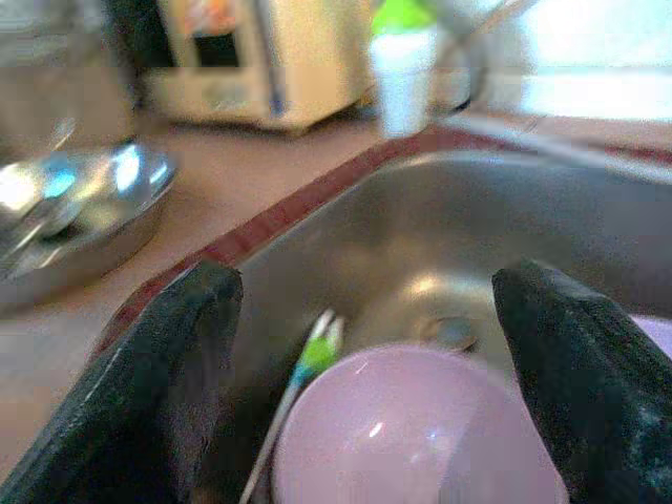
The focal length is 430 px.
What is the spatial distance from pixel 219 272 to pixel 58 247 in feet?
0.78

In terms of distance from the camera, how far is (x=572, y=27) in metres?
0.34

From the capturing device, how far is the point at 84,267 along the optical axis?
0.674 ft

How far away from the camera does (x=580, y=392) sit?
0.07 m

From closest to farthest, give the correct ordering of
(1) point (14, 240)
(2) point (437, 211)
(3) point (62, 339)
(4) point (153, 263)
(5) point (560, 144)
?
(3) point (62, 339) → (4) point (153, 263) → (1) point (14, 240) → (5) point (560, 144) → (2) point (437, 211)

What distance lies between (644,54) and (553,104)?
7.0cm

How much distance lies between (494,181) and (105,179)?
299 millimetres

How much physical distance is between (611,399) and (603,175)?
0.950 feet

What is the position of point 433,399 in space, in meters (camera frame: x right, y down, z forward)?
(0.062, 0.099, 0.268)

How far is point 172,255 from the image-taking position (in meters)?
0.24

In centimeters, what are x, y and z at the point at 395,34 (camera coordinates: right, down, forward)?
(4.5, -16.2, 32.2)

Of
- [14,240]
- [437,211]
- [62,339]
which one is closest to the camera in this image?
[62,339]

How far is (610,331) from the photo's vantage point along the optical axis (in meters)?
0.07

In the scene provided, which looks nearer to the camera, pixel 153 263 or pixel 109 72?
pixel 153 263

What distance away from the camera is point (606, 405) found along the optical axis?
61mm

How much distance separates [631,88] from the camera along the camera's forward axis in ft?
1.12

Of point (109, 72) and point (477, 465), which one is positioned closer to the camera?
point (477, 465)

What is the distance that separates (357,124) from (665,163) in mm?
245

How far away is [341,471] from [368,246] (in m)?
0.17

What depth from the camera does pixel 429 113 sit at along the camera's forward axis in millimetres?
375

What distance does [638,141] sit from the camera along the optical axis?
1.017 ft

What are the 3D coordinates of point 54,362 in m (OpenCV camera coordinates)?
(-0.120, 0.050, 0.177)

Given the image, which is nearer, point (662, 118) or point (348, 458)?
point (348, 458)
